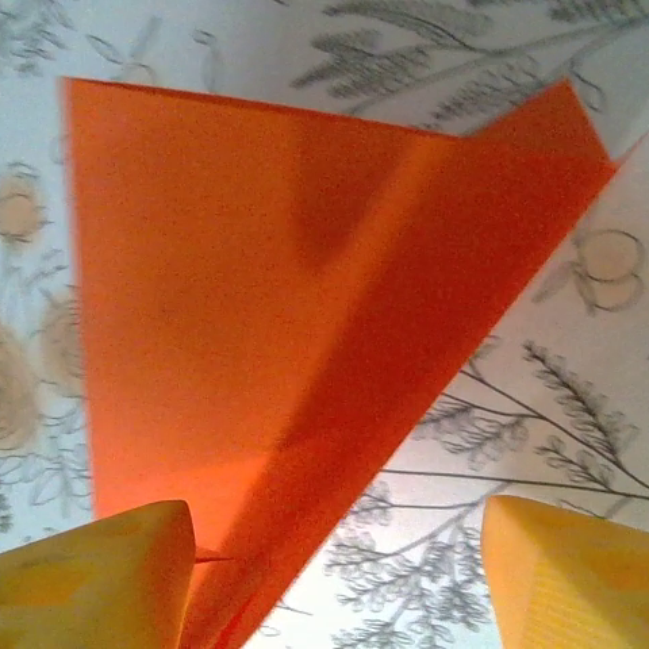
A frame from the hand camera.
What is the Euclidean distance from the gripper fingertips to the orange paper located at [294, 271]?
a. 0.022 metres
b. 0.048 metres
b. 0.048 metres

